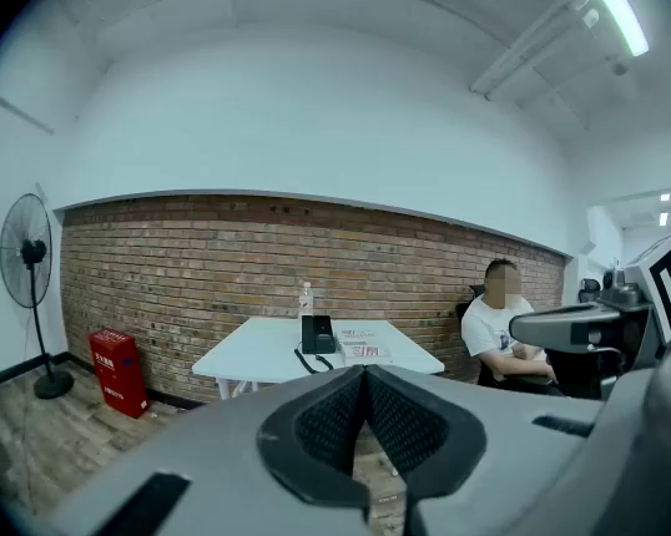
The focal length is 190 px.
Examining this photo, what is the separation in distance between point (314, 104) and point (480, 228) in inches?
55.23

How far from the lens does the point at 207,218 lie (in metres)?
1.05

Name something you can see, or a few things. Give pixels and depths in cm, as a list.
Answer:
- telephone (317, 335): 69.5 cm

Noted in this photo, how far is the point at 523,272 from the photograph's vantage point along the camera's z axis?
4.208 ft

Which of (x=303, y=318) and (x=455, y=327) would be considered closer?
(x=303, y=318)

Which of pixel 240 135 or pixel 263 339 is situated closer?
pixel 263 339

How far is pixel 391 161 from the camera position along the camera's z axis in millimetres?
1012

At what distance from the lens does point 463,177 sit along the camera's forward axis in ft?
3.49

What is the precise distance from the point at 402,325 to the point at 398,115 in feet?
4.67

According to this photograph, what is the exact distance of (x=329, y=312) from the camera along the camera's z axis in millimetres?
1113

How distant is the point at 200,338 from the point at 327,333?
0.92 m

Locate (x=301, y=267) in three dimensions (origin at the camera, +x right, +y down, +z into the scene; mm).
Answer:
(-200, -4, 1101)

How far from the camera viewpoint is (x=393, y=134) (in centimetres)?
101.6

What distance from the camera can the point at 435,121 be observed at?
1.05 meters

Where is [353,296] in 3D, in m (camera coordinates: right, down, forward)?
(0.108, 0.170, 1.127)

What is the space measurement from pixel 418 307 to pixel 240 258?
1.16 m

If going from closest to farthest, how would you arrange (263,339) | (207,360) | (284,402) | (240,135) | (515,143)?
(284,402)
(207,360)
(263,339)
(240,135)
(515,143)

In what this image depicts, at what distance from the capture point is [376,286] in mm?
1142
